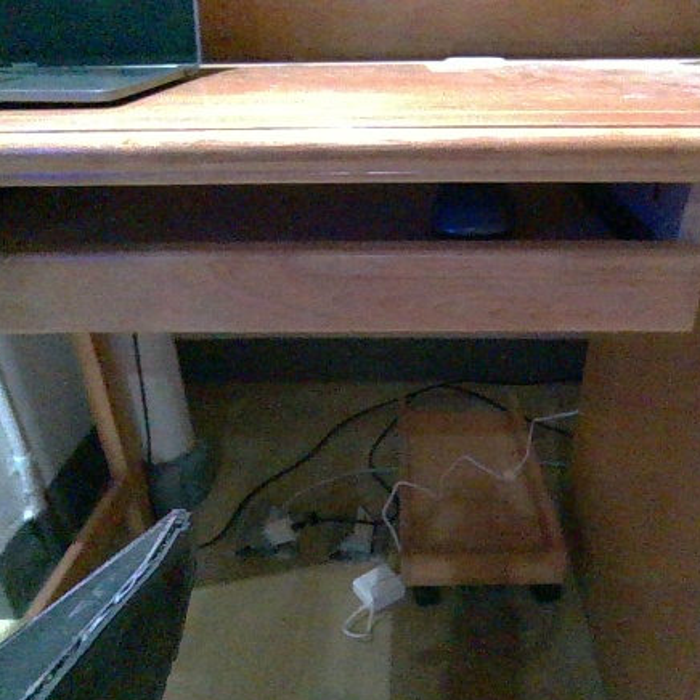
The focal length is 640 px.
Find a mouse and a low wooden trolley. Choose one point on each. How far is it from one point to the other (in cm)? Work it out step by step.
Mouse: pixel (474, 209), depth ≈ 36.2 cm
Low wooden trolley: pixel (471, 498), depth ≈ 104.7 cm
Offset across the image ≈ 28.7 cm
Depth offset = 104.7 - 36.2 = 68.5 cm
Total distance = √(offset across the image² + depth offset²) = √(28.7² + 68.5²) = 74.3 cm
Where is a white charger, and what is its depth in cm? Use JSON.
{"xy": [379, 586], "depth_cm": 98.5}
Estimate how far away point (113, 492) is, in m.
1.046
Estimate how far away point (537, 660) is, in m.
0.902
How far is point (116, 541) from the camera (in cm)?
106.5
